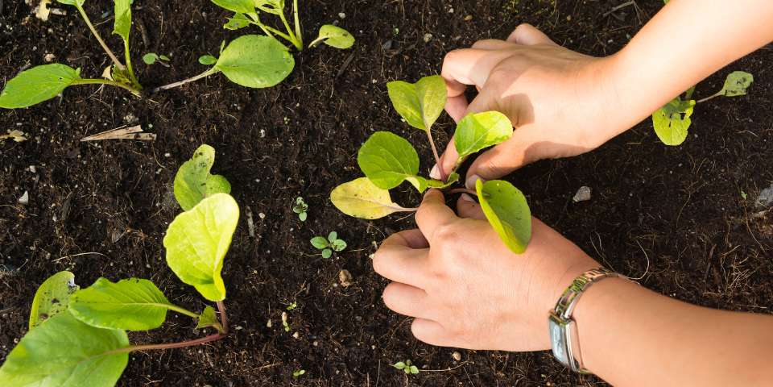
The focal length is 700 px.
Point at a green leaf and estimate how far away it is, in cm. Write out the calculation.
Position in the image: (203, 243)
Edges: (194, 286), (214, 194)
Span in the image = √((214 - 194)² + (286 - 194)²) = 94 px
True span ≈ 5.2 cm
Depth = focal length · true span / span in the image = 700 · 5.2 / 94 = 38.7 cm
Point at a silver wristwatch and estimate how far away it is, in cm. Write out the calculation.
Position in the image: (568, 324)
Edges: (560, 361), (585, 272)
Span in the image = √((585 - 560)² + (361 - 272)²) = 92 px
True span ≈ 5.1 cm
Depth = focal length · true span / span in the image = 700 · 5.1 / 92 = 38.8 cm
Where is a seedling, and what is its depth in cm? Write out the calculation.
Position in the image: (404, 163)
Edges: (364, 143), (525, 197)
Span in the image = √((525 - 364)² + (197 - 143)²) = 170 px
True span ≈ 10.8 cm
Depth = focal length · true span / span in the image = 700 · 10.8 / 170 = 44.5 cm
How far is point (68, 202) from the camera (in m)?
0.515
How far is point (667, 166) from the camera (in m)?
0.513
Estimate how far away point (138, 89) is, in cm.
52.5
